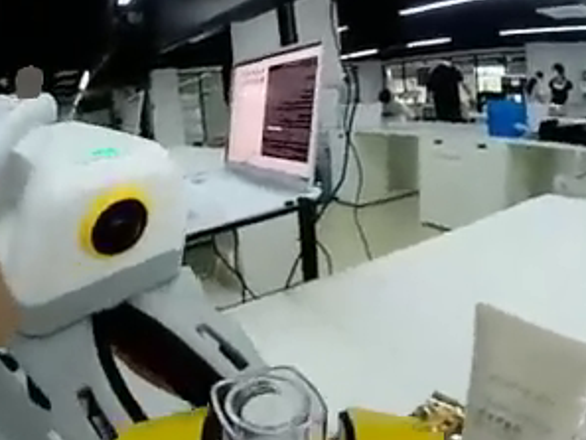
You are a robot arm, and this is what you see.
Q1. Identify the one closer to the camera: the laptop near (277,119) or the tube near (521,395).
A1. the tube

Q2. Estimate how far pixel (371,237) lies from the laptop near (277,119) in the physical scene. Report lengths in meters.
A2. ~2.415m

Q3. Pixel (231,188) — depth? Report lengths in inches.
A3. ~29.6in

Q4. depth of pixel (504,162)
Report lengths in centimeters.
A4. ~239.7cm

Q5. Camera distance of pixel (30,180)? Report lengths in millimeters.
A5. ~117mm

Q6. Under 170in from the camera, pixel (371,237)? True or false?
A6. true

